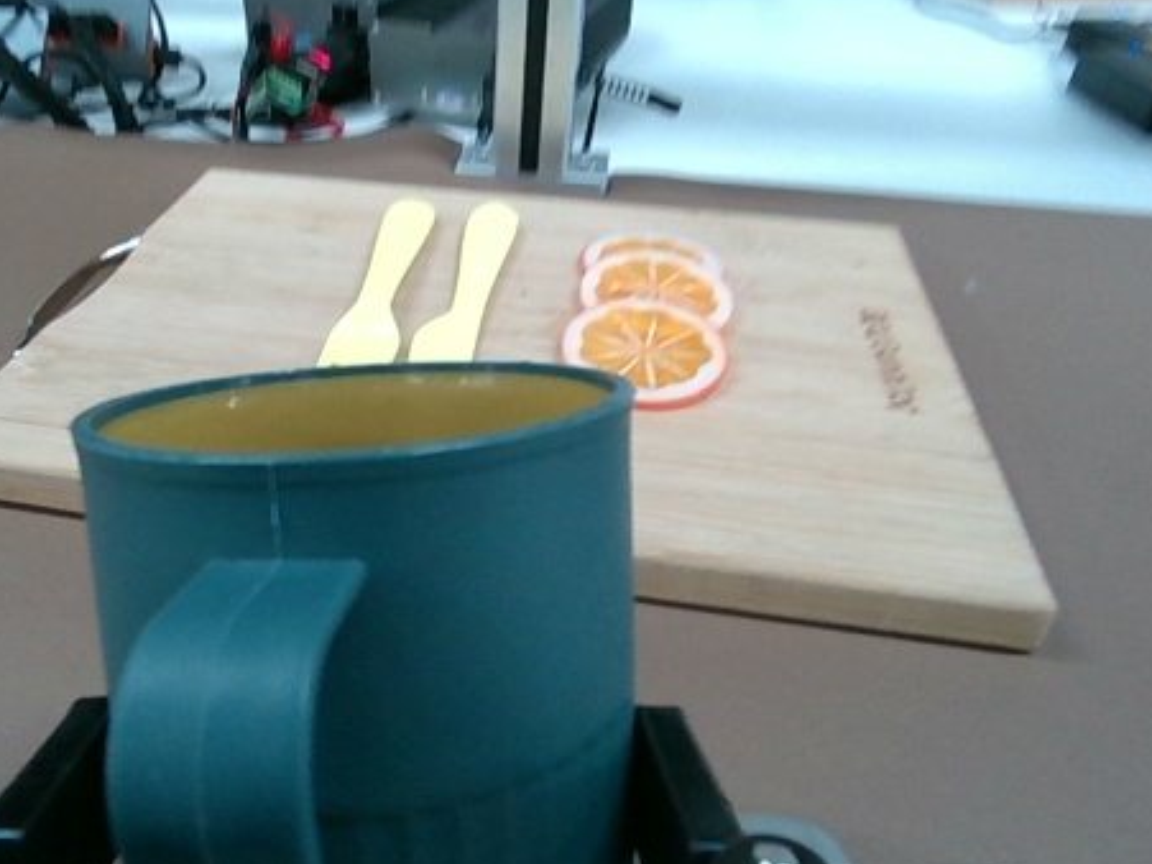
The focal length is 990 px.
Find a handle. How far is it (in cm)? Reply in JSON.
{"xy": [210, 791], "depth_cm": 9.2}
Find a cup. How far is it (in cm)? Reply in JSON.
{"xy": [363, 568], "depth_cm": 10.7}
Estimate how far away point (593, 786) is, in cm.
12.8
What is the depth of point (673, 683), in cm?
25.1
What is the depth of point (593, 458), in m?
0.12
